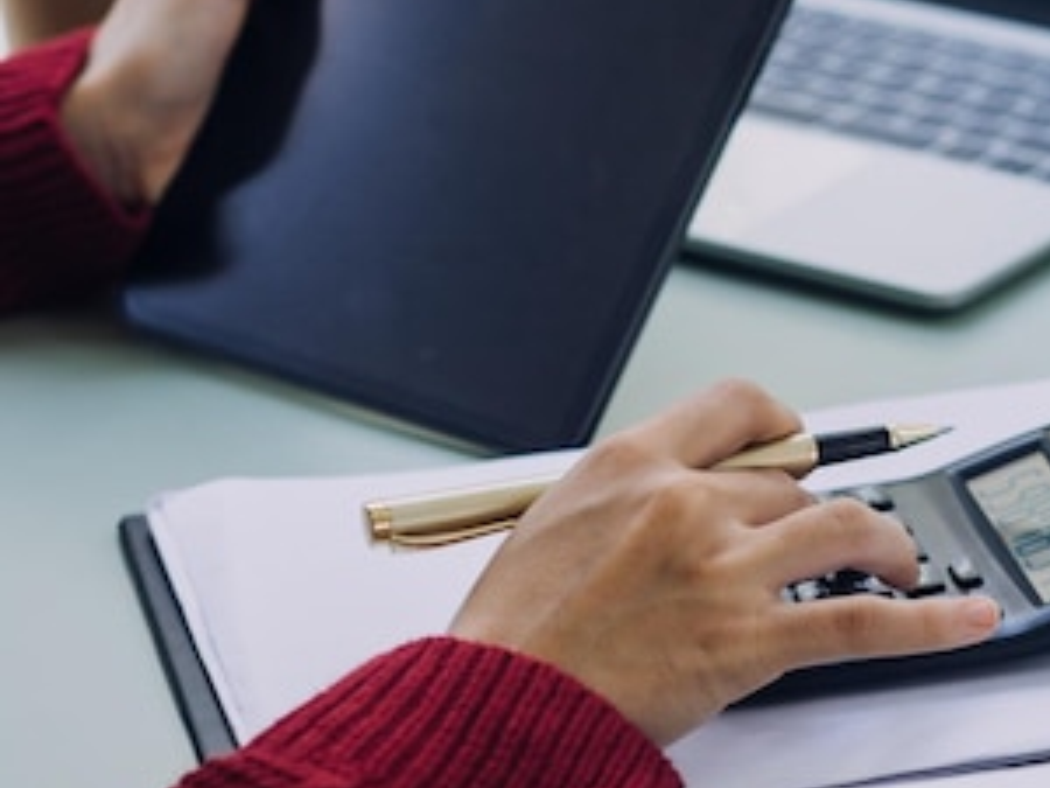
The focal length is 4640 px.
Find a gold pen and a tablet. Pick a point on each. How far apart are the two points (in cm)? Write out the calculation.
Gold pen: at (519, 499), depth: about 109.3 cm
Tablet: at (516, 26), depth: about 123.5 cm
Difference in the image plane: about 12.6 cm
Depth difference = 123.5 - 109.3 = 14.2 cm
Total distance = sqrt(difference in the image plane^2 + depth difference^2) = sqrt(12.6^2 + 14.2^2) = 19.0 cm
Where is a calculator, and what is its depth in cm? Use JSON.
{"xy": [1034, 548], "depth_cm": 107.0}
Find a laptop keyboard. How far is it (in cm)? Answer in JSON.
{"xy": [964, 96], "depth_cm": 136.6}
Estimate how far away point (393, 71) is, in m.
1.257
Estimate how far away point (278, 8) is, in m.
1.292
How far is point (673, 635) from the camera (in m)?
1.025
